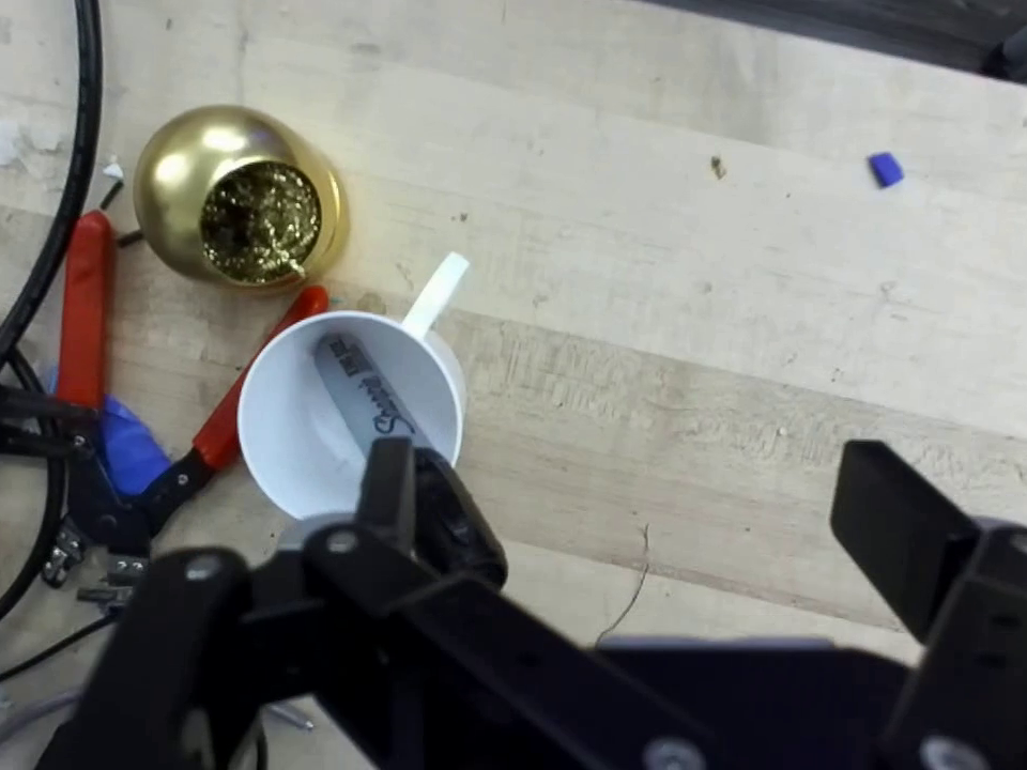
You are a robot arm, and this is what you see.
Q1. Does the gold pot measure wider than 43mm across? True or false?
A1. true

Q2. From this vantage point, how far off is the bench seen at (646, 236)? [millimetres] No need to be exact. Answer in a sentence.
A2. The distance between the camera and the bench comes out to 322mm.

Q3. When you look at this picture and think about how far things are from the camera, which would you say is nearer, the gold pot or the small blue scrap? Answer in a sentence.
A3. Measured from the camera, the closer of the gold pot and the small blue scrap is the gold pot.

